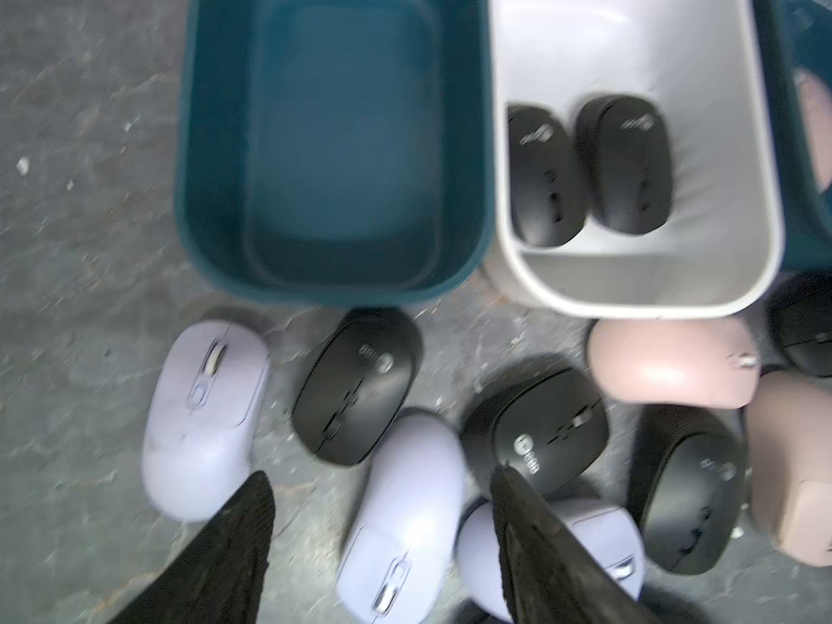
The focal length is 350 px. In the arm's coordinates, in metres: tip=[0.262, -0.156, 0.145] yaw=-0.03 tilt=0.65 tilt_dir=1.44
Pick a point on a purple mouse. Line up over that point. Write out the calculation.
Purple mouse: pixel (399, 541)
Spot straight below the gripper: (368, 426)
Error right in the image ~ 0.018 m
Error up in the image ~ -0.056 m
Image right, in the arm's axes = (cos(yaw), sin(yaw)) = (cos(-0.03), sin(-0.03)) = (1.000, -0.030)
Image up, in the arm's axes = (-sin(yaw), cos(yaw)) = (0.030, 1.000)
Move = error right * image right + error up * image up = 0.018 * (1.000, -0.030) + (-0.056) * (0.030, 1.000) = (0.016, -0.057) m
New position = tip + move = (0.262, -0.156) + (0.016, -0.057) = (0.278, -0.213) m
Distance to move = sqrt(0.016**2 + (-0.057)**2) = 0.059 m
Already lined up (within 0.02 m)? 0.059 >= 0.02, so no
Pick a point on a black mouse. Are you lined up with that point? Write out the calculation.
Black mouse: pixel (354, 387)
Spot straight below the gripper: (368, 426)
Error right in the image ~ -0.009 m
Error up in the image ~ 0.022 m
Image right, in the arm's axes = (cos(yaw), sin(yaw)) = (cos(-0.03), sin(-0.03)) = (1.000, -0.030)
Image up, in the arm's axes = (-sin(yaw), cos(yaw)) = (0.030, 1.000)
Move = error right * image right + error up * image up = -0.009 * (1.000, -0.030) + 0.022 * (0.030, 1.000) = (-0.008, 0.022) m
New position = tip + move = (0.262, -0.156) + (-0.008, 0.022) = (0.254, -0.134) m
Distance to move = sqrt((-0.008)**2 + 0.022**2) = 0.023 m
Lined up (within 0.02 m)? 0.023 >= 0.02, so no
